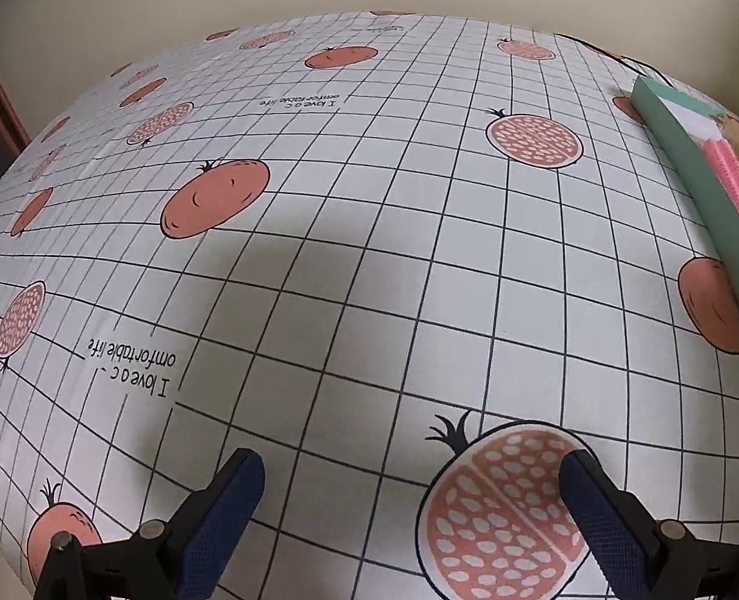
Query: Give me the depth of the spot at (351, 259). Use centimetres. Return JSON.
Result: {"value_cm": 15.2}
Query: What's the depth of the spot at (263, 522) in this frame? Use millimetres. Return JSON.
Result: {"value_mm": 99}
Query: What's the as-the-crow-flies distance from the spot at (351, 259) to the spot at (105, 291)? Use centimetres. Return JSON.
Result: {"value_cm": 13.8}
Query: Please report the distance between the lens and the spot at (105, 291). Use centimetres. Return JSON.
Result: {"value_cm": 16.3}
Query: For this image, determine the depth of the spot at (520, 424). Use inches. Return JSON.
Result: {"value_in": 4.2}
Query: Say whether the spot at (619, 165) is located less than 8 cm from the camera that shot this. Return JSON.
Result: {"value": false}
